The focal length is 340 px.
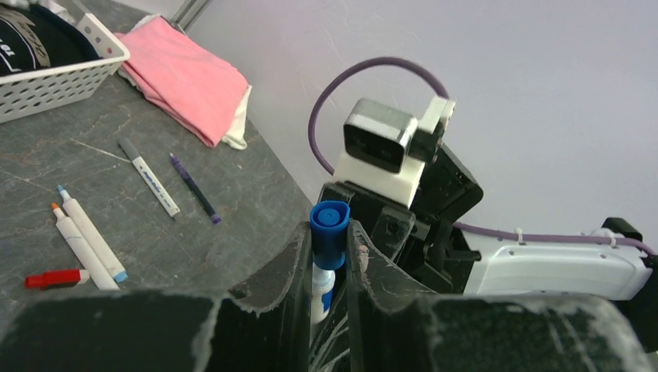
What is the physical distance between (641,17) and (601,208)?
0.322 m

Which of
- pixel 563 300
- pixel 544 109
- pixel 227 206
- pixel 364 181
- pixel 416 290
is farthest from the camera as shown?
pixel 544 109

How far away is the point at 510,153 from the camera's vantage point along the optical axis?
0.640 metres

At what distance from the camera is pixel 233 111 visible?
0.632 m

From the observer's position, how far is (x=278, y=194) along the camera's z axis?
651mm

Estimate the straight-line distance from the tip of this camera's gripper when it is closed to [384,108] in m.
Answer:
0.096

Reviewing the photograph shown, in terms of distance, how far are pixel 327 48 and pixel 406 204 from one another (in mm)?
562

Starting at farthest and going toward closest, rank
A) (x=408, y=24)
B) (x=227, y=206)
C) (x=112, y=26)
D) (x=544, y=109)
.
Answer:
(x=408, y=24), (x=544, y=109), (x=112, y=26), (x=227, y=206)

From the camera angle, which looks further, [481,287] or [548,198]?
[548,198]

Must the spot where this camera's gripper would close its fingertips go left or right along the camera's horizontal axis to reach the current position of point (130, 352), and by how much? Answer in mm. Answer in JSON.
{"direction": "left", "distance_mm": 17}

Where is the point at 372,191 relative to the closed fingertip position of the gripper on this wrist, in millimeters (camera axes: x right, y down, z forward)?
(29, -16, 88)

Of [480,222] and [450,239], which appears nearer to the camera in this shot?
[450,239]

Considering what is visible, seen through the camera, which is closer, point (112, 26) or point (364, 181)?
point (364, 181)

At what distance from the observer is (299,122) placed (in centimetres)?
74.9

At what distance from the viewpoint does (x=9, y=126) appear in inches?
12.80

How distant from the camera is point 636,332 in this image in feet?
1.141

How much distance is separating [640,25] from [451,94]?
0.993 feet

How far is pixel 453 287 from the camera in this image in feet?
1.085

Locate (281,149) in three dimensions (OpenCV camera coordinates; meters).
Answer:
(-0.122, -0.087, 0.773)

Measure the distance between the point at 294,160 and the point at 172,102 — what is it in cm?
30.8

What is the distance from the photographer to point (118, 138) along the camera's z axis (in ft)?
1.379

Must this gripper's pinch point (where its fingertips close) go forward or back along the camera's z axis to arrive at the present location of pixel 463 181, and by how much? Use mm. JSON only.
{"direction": "forward", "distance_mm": 135}

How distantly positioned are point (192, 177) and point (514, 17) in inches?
24.06

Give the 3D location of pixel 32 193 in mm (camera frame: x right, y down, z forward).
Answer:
(-278, 6, 306)

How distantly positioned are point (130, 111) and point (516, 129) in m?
0.649

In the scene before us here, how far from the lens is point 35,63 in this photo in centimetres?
30.4

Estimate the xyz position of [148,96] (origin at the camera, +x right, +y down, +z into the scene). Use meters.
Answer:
(-0.278, -0.136, 0.498)
